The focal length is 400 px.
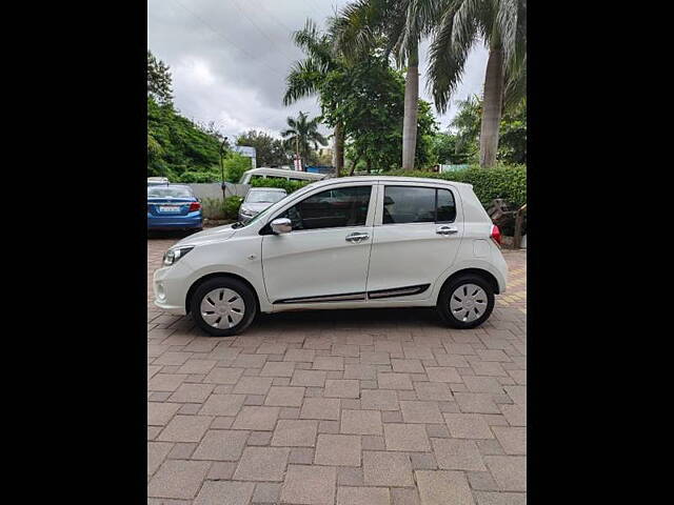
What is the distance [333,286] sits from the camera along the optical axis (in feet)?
13.5

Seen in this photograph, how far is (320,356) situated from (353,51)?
11.5 meters

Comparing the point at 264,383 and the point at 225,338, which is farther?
the point at 225,338

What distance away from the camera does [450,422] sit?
8.70ft

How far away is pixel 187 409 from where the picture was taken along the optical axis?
9.20 ft

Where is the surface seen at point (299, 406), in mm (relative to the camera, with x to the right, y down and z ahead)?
(-262, 1082, 2824)

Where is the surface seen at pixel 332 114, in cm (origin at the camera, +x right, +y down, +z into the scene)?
(-19, -565, 1642)

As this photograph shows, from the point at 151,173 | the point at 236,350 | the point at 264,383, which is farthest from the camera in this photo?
the point at 151,173

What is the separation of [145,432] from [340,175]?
18.0 metres

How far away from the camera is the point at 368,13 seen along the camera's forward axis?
12.0m

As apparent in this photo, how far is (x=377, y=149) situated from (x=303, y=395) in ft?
44.2

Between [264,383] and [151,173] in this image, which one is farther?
[151,173]

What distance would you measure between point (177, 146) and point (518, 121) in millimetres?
21802

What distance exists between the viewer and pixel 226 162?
2403cm

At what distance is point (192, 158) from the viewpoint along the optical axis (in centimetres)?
2883

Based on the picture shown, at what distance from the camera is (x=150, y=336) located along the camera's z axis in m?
4.21

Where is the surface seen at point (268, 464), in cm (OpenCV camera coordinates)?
(-38, 117, 222)

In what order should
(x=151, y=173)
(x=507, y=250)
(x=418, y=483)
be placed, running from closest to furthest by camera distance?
(x=418, y=483) < (x=507, y=250) < (x=151, y=173)

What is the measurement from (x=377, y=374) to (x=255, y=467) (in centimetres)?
139

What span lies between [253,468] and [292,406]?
0.66 m

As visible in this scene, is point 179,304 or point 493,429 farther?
point 179,304

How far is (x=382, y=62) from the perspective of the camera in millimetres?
14344

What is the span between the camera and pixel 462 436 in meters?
2.50
